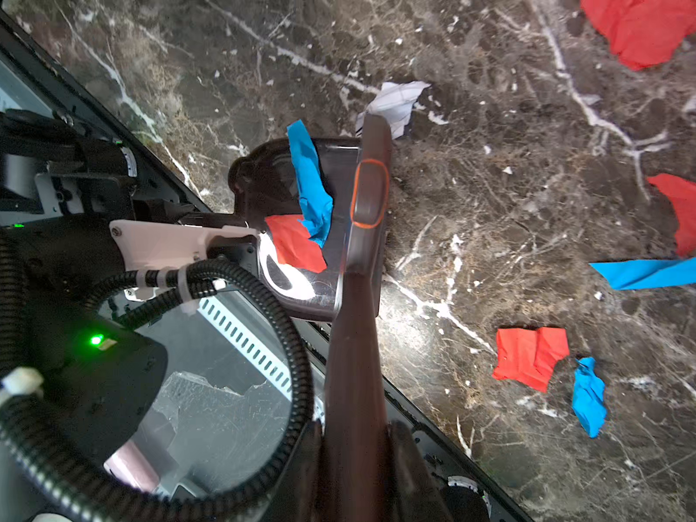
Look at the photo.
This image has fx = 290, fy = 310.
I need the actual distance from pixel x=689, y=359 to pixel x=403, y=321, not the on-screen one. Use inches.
11.0
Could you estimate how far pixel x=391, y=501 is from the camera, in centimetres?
7.2
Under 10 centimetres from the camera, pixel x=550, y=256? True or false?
False
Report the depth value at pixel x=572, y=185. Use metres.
0.280
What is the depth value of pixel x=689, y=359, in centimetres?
27.9
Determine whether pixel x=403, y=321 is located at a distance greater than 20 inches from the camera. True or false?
False
